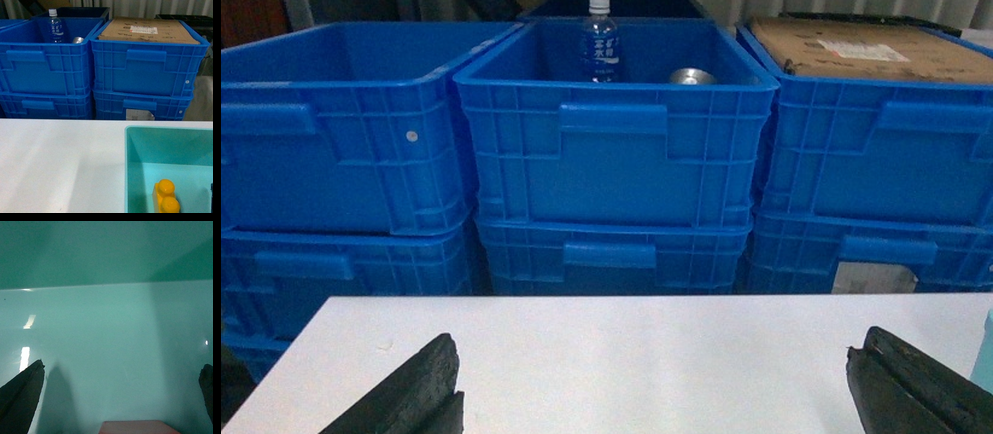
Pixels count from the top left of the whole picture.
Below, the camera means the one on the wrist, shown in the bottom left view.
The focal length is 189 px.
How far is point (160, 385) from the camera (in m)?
0.103
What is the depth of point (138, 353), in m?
0.109
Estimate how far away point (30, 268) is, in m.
0.108
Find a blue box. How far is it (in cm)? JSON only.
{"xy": [102, 250], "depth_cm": 9.8}
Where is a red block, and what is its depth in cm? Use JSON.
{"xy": [134, 426], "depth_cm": 9.2}
